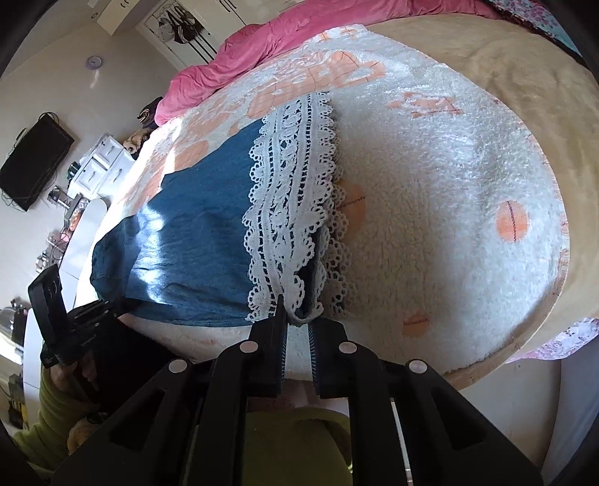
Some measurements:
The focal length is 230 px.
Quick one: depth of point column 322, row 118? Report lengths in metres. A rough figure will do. 0.16 m
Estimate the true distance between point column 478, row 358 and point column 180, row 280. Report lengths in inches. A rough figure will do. 9 in
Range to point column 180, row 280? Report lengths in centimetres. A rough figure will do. 18 cm
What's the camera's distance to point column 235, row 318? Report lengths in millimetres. 154 mm
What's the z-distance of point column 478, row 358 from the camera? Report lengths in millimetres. 72 mm
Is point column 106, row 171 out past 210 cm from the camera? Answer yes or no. no
